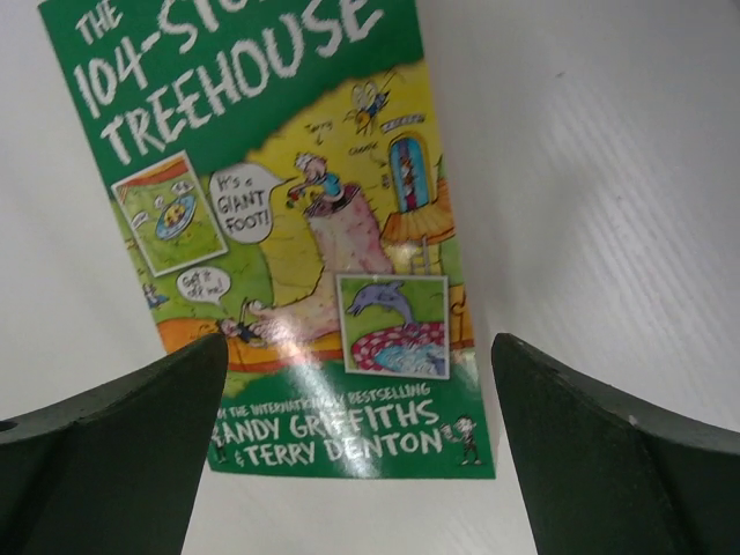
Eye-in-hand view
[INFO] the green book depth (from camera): 6 in
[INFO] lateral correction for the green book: 1 in left
